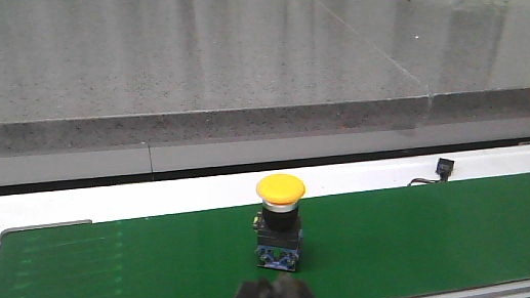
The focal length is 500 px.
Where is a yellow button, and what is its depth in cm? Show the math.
Location: (278, 187)
Opposite edges: (256, 189), (304, 189)
Apparent span = 304 − 256 = 48 px
Real span ≈ 3.7 cm
Distance = focal length × real span / apparent span = 500 × 3.7 / 48 = 38.5 cm
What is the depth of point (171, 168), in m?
0.663
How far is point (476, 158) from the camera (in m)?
0.723
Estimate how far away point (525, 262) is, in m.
0.427
